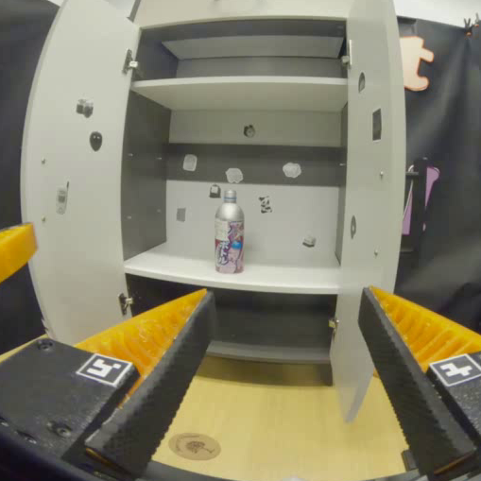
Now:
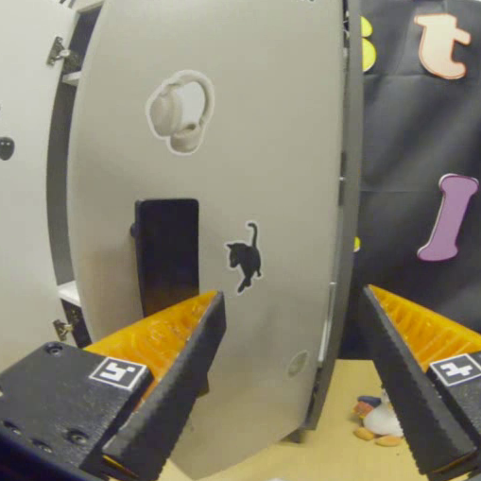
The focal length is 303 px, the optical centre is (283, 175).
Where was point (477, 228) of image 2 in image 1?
[440, 208]
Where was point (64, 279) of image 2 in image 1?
[131, 254]
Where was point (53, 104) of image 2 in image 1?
[126, 106]
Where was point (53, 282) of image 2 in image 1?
[120, 259]
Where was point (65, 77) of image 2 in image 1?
[134, 85]
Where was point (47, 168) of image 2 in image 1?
[120, 160]
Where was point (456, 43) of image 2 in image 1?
[422, 61]
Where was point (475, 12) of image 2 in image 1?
[439, 33]
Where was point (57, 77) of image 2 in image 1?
[128, 84]
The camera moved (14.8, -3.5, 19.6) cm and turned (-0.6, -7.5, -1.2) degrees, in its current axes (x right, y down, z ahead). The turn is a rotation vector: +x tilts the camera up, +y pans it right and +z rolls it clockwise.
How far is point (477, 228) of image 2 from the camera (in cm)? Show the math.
In image 1: (440, 208)
Lens distortion: too large to triangulate
Depth ≈ 73.8 cm
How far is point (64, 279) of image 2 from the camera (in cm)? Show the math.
In image 1: (131, 254)
Lens distortion: too large to triangulate
Depth ≈ 43.5 cm
